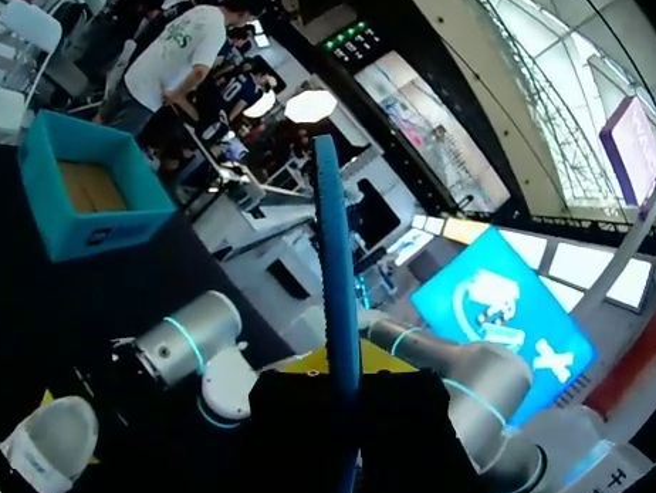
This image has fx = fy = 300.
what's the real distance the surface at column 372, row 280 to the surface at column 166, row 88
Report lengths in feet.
The vector from the surface at column 372, row 280 to the surface at column 166, row 88 has a length of 17.7 ft.
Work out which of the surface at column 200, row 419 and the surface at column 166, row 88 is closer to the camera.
In the comparison between the surface at column 200, row 419 and the surface at column 166, row 88, the closer to the camera is the surface at column 200, row 419.
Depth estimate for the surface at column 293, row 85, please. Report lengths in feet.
Looking through the camera, the surface at column 293, row 85 is about 19.0 ft away.
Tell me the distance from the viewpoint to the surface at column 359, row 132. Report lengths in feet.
The distance from the camera to the surface at column 359, row 132 is 20.3 ft.
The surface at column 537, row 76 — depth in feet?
From the lens, the surface at column 537, row 76 is about 11.8 ft away.
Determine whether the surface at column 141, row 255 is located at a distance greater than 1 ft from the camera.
Yes
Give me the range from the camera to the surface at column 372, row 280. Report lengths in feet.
The depth of the surface at column 372, row 280 is 20.2 ft.
